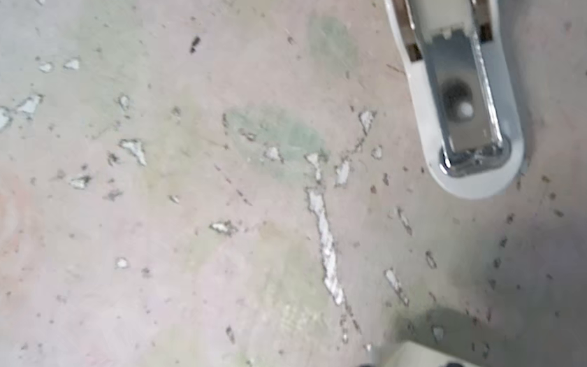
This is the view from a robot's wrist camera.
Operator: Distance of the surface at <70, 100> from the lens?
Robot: 17.4 centimeters
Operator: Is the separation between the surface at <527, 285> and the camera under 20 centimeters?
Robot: yes
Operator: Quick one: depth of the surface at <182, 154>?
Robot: 16.1 centimeters
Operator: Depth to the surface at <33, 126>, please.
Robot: 18.0 centimeters
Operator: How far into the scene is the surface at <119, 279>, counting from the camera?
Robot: 17.1 centimeters
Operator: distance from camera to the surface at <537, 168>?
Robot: 12.3 centimeters
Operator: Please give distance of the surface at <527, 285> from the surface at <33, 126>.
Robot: 16.5 centimeters
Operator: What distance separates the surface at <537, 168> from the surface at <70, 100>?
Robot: 15.0 centimeters
